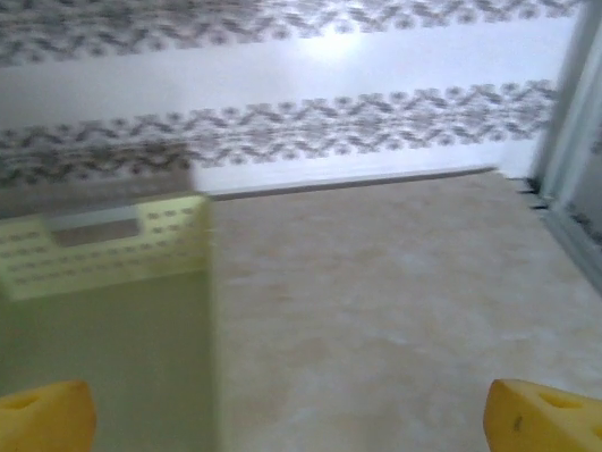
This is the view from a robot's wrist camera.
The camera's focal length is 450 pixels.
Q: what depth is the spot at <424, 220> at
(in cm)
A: 47.3
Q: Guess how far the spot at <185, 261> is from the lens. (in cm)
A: 41.9
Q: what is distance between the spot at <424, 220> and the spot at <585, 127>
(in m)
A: 0.200
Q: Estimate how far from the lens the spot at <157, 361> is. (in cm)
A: 34.9
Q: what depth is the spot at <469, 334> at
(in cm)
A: 36.1
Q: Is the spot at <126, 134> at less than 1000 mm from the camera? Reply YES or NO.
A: YES
